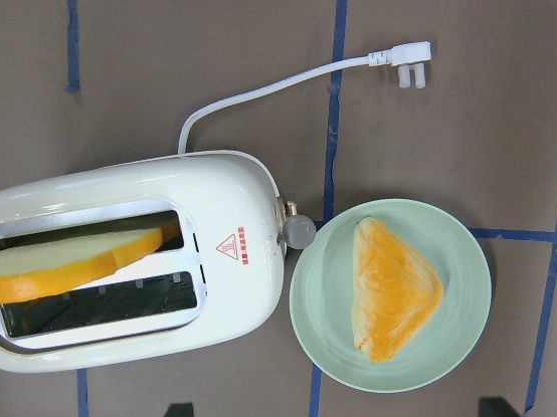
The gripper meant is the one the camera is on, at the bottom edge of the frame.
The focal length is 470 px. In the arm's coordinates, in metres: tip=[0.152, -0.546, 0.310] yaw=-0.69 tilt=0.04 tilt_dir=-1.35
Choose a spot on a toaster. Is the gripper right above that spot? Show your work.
Toaster: pixel (201, 291)
Where the gripper would land: (301, 259)
Error right in the image ~ -0.072 m
Error up in the image ~ 0.004 m
Image right, in the arm's axes = (cos(yaw), sin(yaw)) = (cos(-0.69), sin(-0.69)) = (0.771, -0.637)
Image up, in the arm's axes = (-sin(yaw), cos(yaw)) = (0.637, 0.771)
Move = error right * image right + error up * image up = -0.072 * (0.771, -0.637) + 0.004 * (0.637, 0.771) = (-0.053, 0.049) m
Target = tip + move = (0.152, -0.546) + (-0.053, 0.049) = (0.099, -0.497) m
Distance to move = sqrt((-0.053)**2 + 0.049**2) = 0.072 m
Lined up (within 0.02 m)? 0.072 >= 0.02, so no
